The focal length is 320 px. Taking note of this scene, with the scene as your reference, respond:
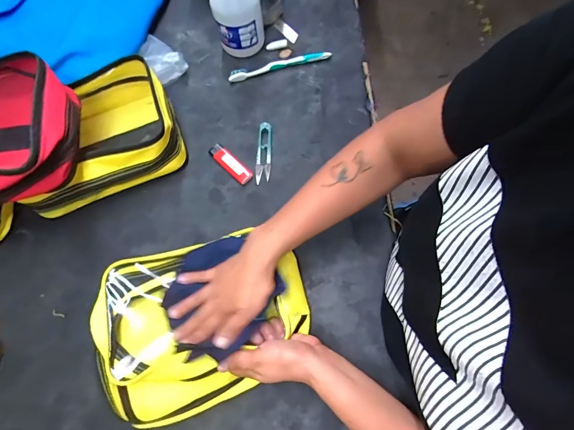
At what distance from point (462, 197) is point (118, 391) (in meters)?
0.44

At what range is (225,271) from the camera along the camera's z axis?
40.7 centimetres

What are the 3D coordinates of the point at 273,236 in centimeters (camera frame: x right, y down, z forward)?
(-1.5, 2.5, 36.6)

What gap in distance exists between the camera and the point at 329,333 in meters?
0.42

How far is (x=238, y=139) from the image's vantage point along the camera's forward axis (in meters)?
0.52

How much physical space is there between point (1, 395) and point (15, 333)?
0.248 ft

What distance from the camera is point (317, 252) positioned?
46.0cm

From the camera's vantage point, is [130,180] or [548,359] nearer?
[548,359]

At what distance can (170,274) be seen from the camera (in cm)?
43.8

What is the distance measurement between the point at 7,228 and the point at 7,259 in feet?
0.16

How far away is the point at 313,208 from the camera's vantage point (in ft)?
1.19

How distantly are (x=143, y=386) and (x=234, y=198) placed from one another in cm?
27.2

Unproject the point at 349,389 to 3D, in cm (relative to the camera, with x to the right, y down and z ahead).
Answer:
(6.4, 17.9, 32.9)

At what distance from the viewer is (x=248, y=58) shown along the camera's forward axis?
58.1 cm

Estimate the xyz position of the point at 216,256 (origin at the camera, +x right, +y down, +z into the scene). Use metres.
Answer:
(-0.095, 0.056, 0.435)

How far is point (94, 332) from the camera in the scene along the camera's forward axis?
1.360 ft

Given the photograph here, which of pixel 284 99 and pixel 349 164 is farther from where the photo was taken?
pixel 284 99

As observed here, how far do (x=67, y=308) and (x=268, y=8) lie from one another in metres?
0.58

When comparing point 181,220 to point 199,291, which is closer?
point 199,291

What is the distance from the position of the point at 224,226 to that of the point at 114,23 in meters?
0.52

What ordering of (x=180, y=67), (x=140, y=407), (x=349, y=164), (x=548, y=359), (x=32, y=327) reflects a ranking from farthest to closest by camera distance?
(x=180, y=67) > (x=32, y=327) > (x=140, y=407) > (x=349, y=164) > (x=548, y=359)

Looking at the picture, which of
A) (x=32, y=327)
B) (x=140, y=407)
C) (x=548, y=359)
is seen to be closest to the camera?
(x=548, y=359)

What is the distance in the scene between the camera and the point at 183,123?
0.53 metres
